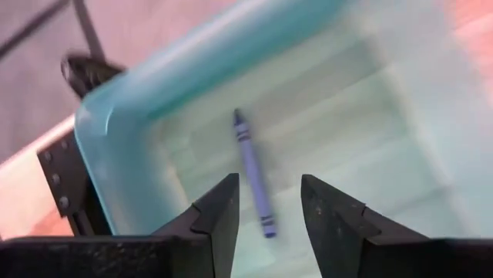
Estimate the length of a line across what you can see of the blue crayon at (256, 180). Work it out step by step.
Physical size ≈ 9.4 cm
Edges: (236, 108), (272, 237)
Apparent size = √((272 - 236)² + (237 - 108)²) = 134 px
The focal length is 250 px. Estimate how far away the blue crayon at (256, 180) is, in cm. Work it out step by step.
Depth = focal length × physical size / apparent size = 250 × 9.4 / 134 = 17.5 cm
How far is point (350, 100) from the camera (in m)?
0.16
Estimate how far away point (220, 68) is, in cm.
17.2
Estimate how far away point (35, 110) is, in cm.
131.9
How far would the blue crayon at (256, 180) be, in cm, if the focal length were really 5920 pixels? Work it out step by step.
Depth = focal length × physical size / apparent size = 5920 × 9.4 / 134 = 415.3 cm
